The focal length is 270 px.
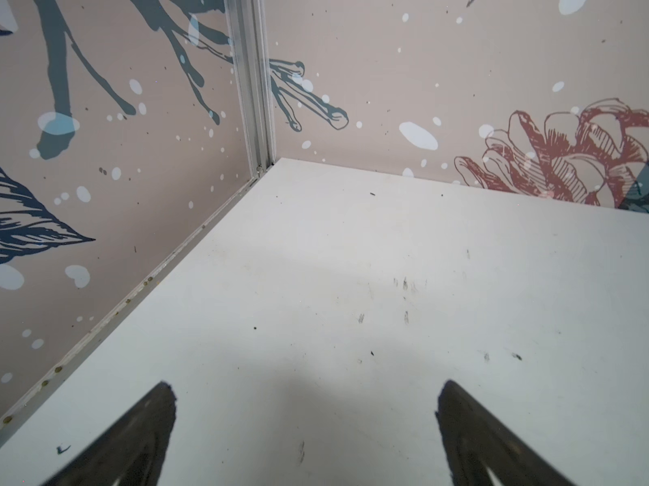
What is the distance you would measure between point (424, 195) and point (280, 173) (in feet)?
0.730

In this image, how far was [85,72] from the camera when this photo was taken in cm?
22.7

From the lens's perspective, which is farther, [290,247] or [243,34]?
[243,34]

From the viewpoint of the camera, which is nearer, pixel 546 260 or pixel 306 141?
pixel 546 260

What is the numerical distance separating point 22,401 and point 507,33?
0.631 m

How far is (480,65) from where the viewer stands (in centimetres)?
37.1

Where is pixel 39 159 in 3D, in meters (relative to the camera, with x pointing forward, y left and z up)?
(0.209, 0.239, 0.065)

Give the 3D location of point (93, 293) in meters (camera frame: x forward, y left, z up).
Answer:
(0.275, 0.248, -0.050)

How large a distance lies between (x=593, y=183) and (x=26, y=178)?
65.0 cm

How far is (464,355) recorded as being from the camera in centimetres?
22.8

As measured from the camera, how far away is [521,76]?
14.47 inches

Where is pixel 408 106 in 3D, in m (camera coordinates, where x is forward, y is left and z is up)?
(0.420, -0.124, 0.194)

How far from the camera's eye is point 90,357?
0.211 m

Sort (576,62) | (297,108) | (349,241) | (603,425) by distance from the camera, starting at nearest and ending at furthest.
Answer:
(603,425) → (349,241) → (576,62) → (297,108)

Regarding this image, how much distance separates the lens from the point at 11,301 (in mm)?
209

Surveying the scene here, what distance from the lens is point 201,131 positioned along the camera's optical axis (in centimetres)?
37.7

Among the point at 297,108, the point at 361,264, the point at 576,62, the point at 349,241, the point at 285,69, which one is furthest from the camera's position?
the point at 297,108

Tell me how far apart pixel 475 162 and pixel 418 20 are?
205 millimetres

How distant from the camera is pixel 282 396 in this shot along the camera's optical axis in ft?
0.649

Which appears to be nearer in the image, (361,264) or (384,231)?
(361,264)

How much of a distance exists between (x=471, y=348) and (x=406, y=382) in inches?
2.55

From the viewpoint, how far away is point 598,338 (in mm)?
244

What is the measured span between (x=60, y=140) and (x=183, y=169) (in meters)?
0.146
